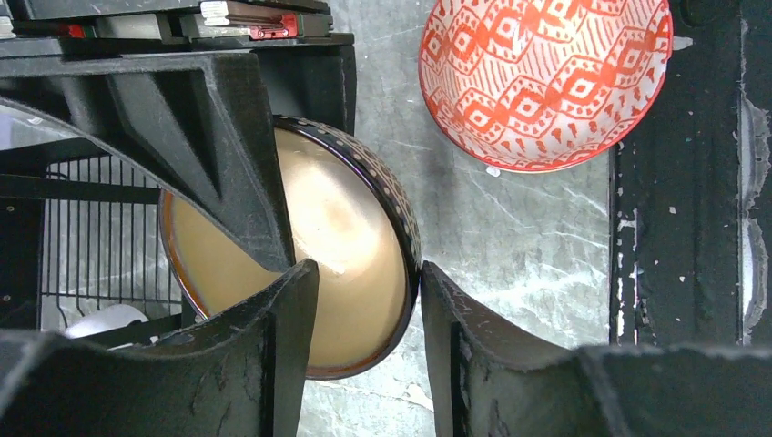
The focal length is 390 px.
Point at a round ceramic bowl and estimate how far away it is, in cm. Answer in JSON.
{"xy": [543, 68], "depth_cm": 23.5}
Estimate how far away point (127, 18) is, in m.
0.126
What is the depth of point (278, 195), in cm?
13.2
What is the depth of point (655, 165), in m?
0.238
